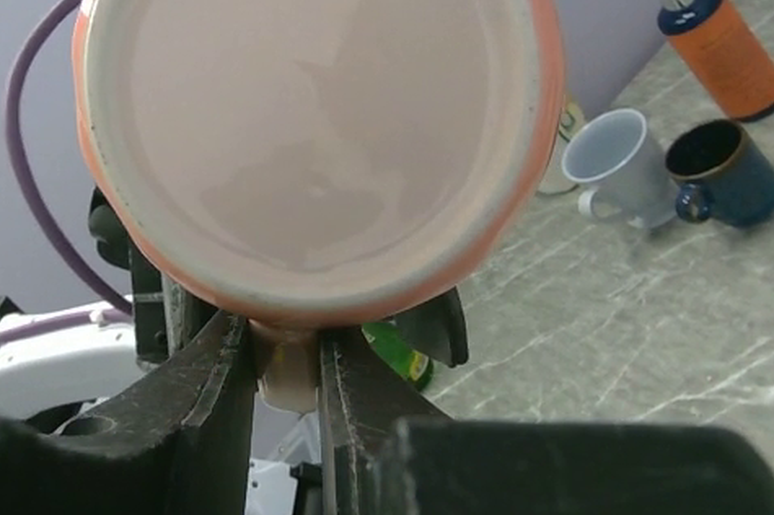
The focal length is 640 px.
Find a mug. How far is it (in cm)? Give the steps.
Location: (727, 181)
Edge pixels: (711, 120), (734, 225)
Apparent span = √((734 − 711)² + (225 − 120)²) = 107 px
Real span ≈ 9.1 cm
Distance = focal length × real span ÷ apparent span = 640 × 9.1 ÷ 107 = 54.4 cm
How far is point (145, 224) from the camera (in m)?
0.101
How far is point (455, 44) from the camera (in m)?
0.093
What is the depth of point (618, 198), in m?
0.591
